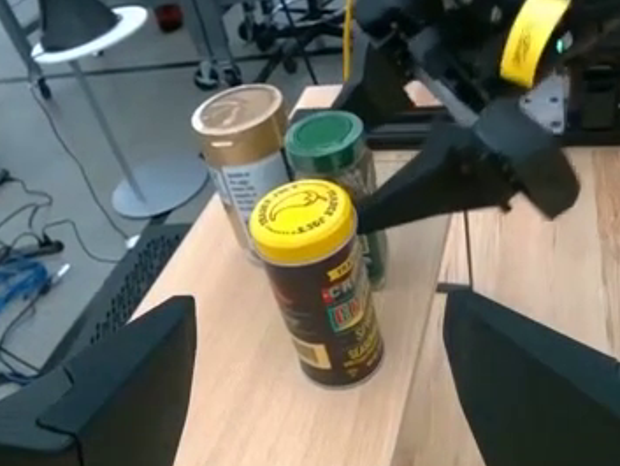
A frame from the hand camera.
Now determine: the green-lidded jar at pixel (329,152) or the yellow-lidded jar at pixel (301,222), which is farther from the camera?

green-lidded jar

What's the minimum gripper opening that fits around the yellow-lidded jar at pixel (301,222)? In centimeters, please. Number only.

4.4

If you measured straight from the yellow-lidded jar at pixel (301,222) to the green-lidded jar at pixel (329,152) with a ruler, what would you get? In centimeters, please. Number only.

5.8

